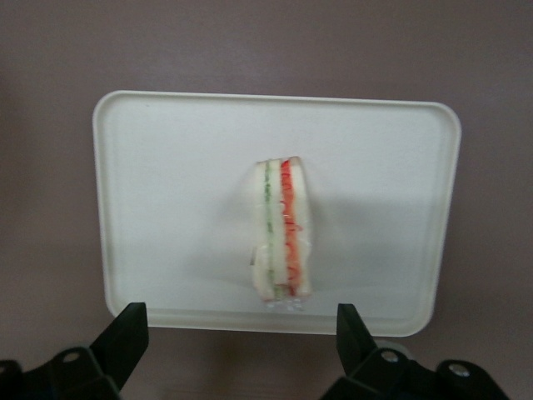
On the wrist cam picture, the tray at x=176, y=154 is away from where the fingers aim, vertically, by 74 mm up.
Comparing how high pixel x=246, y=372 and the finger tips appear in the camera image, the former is lower.
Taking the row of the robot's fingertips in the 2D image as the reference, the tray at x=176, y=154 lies above it.
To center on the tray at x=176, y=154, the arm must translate left.
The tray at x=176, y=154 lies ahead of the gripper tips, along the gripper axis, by 199 mm.
